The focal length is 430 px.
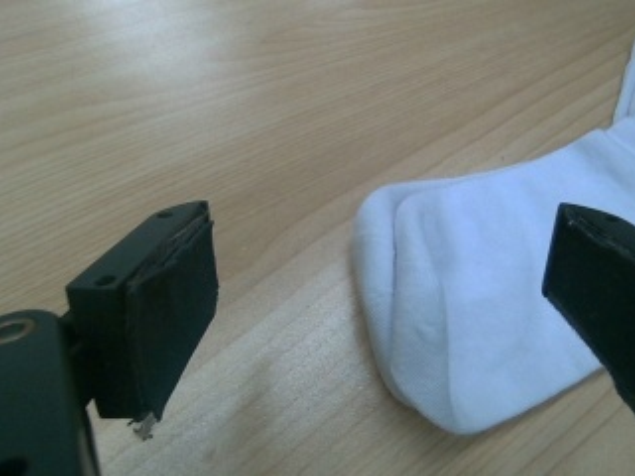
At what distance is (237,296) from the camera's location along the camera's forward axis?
156 millimetres

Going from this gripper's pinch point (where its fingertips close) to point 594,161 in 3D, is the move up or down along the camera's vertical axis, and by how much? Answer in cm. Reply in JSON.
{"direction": "up", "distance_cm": 3.4}

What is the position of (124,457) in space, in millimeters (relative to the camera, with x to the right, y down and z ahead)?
(-56, 64, 131)

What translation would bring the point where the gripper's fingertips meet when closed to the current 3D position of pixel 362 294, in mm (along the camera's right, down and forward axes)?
(-4, 17, 32)

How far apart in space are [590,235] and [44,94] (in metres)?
0.229

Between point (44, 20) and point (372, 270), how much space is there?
0.224 metres

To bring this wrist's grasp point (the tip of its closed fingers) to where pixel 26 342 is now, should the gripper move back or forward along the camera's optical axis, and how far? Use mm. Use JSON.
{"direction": "back", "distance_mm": 42}

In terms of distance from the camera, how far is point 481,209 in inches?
6.41

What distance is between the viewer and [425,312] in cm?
12.1

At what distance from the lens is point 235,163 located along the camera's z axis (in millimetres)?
188

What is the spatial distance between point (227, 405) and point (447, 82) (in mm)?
182

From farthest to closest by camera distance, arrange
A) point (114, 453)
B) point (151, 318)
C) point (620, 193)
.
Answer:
point (620, 193)
point (114, 453)
point (151, 318)

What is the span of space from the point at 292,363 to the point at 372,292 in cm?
3.6

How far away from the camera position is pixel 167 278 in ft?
0.273

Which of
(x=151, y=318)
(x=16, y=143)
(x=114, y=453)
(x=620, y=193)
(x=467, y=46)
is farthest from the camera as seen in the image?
(x=467, y=46)

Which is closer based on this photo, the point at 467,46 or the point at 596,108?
the point at 596,108

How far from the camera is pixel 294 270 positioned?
162 mm

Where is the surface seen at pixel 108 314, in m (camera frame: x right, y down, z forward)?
(-0.033, 0.012, 0.071)

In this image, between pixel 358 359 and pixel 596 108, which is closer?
pixel 358 359

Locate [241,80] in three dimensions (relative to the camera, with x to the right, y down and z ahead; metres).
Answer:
(-0.037, -0.078, 0.215)

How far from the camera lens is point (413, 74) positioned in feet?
0.719

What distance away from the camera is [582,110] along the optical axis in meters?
0.208

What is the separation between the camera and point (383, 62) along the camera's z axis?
0.224 metres

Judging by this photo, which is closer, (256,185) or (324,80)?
(256,185)

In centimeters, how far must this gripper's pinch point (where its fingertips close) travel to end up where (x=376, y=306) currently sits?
3.1

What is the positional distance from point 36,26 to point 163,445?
22.2cm

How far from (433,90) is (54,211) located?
177 mm
